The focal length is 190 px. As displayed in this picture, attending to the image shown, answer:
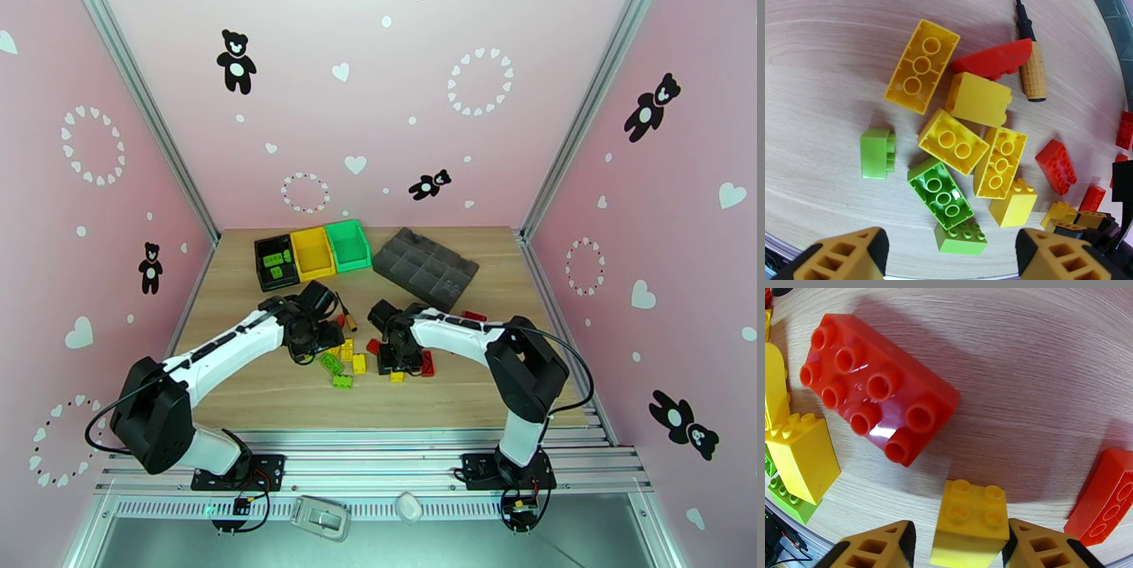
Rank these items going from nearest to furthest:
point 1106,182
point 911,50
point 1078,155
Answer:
point 911,50 → point 1078,155 → point 1106,182

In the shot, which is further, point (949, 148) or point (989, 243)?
point (989, 243)

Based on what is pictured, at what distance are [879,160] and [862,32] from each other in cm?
10.6

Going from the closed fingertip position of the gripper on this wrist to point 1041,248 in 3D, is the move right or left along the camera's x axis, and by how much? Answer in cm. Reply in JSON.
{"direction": "right", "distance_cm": 3.6}

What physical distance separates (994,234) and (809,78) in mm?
261

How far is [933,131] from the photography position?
0.467 feet

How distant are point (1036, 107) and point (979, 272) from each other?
0.239 meters

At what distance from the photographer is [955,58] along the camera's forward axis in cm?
15.0

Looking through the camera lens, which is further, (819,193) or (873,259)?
(819,193)

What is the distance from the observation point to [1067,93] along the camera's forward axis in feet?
0.602

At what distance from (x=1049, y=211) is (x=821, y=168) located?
27.6cm

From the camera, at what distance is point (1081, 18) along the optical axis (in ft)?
0.526

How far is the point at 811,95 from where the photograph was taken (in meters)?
0.130

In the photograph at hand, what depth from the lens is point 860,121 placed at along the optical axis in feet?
0.482

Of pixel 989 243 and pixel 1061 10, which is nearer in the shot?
pixel 1061 10

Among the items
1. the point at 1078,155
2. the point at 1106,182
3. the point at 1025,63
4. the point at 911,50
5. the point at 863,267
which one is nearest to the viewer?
the point at 863,267

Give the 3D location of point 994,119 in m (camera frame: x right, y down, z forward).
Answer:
(0.032, -0.018, 0.138)

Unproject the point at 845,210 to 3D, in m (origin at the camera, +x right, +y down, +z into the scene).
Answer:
(-0.106, 0.067, 0.166)

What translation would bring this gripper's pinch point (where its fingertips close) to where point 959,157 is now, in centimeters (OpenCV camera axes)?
(0.5, -3.8, 6.0)

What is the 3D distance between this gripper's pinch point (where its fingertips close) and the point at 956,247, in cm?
9.4

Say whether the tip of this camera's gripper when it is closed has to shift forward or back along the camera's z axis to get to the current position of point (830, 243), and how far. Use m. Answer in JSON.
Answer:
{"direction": "back", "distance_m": 0.025}

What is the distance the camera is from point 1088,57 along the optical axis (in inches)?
6.99

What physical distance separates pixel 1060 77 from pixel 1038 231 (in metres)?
0.167

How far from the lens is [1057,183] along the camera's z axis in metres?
0.190

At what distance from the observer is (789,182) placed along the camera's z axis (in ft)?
0.470

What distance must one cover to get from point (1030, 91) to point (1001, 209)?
0.113 m

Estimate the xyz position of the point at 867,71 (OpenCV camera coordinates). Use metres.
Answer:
(-0.067, -0.058, 0.137)
